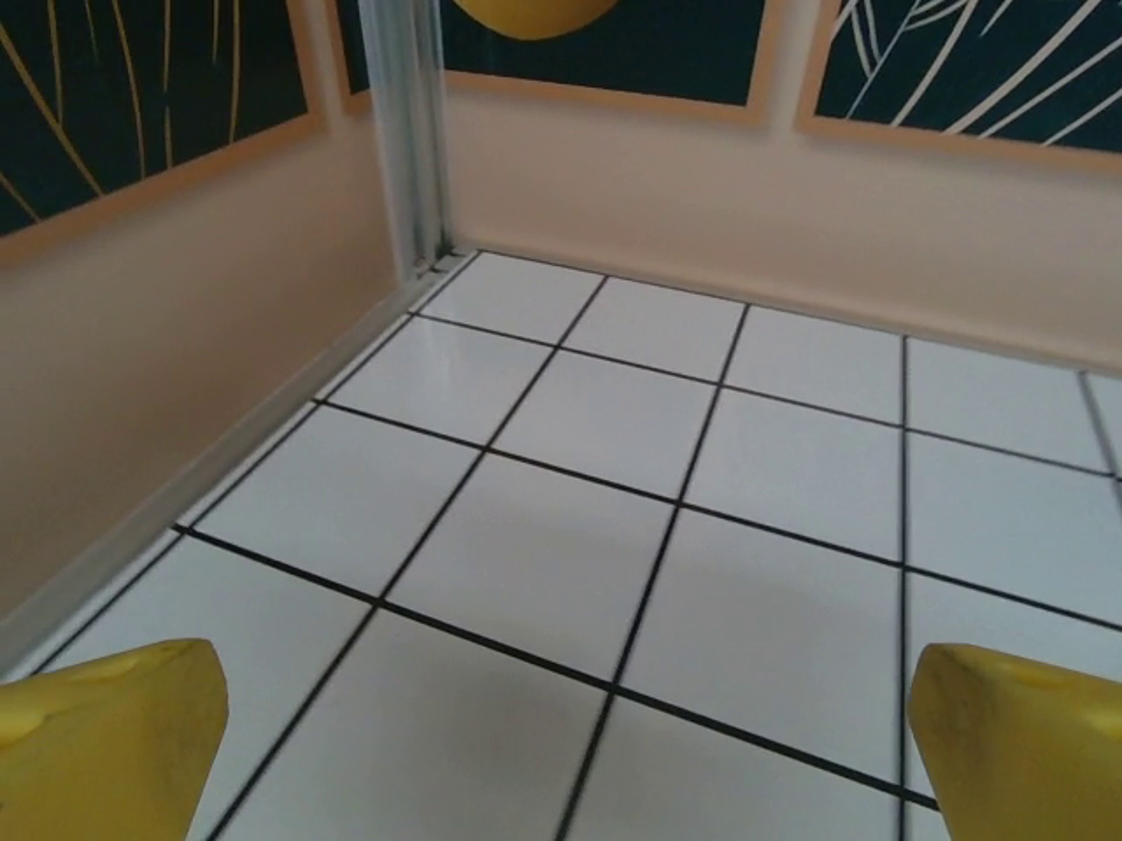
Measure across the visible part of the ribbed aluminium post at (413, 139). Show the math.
Real size: about 5.0 cm
Edge pixels: (379, 142), (444, 137)
Size in pixels = sqrt((444 - 379)^2 + (142 - 137)^2) = 65 px
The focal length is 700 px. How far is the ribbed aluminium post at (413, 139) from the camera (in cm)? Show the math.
Distance from the camera = focal length * real size / size in pixels = 700 * 5.0 / 65 = 53.8 cm
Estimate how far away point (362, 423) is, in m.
0.367
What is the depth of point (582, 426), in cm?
36.7
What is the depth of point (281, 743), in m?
0.236
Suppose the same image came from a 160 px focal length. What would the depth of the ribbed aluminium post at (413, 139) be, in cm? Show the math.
Distance from the camera = focal length * real size / size in pixels = 160 * 5.0 / 65 = 12.3 cm
